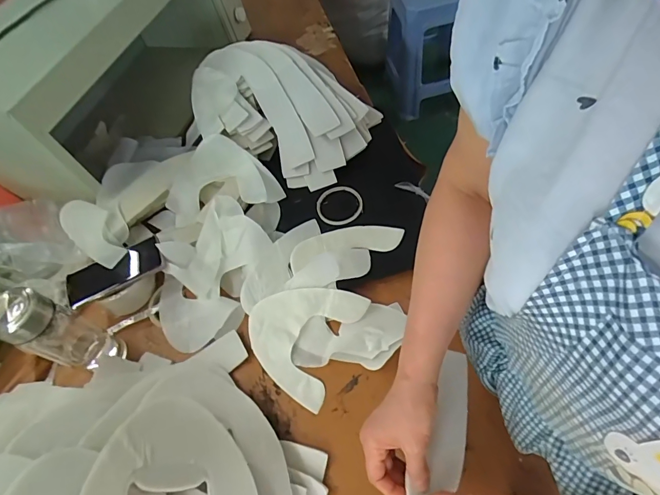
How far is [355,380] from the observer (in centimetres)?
59.4

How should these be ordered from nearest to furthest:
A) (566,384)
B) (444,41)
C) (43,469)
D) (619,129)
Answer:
1. (619,129)
2. (566,384)
3. (43,469)
4. (444,41)

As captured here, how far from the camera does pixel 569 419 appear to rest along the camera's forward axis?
27.7 cm

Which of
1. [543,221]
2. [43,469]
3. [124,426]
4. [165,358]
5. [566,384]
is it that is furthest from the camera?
[165,358]

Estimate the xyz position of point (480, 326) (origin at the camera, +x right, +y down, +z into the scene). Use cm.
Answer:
(17.2, 8.9, 44.9)

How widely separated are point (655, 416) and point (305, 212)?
0.601 m

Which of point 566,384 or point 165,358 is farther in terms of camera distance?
point 165,358

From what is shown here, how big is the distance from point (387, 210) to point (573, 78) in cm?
51.4

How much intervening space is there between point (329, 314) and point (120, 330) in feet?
1.167

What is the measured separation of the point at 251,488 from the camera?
49.1 cm

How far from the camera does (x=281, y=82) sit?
78.9 centimetres

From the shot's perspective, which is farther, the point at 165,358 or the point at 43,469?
the point at 165,358

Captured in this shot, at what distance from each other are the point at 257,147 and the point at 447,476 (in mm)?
639

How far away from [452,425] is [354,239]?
33.8cm

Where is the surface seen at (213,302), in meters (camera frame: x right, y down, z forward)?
(-0.193, 0.091, 0.684)

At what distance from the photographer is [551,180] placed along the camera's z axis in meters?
0.215

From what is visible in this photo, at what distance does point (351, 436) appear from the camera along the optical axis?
55.8 cm

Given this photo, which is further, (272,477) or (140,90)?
(140,90)

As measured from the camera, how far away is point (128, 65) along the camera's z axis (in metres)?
1.071

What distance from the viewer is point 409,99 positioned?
1.731 metres

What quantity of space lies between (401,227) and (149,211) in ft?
1.547

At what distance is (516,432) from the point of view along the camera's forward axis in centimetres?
41.0

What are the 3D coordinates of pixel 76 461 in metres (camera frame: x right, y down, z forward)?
(-0.269, 0.229, 0.445)
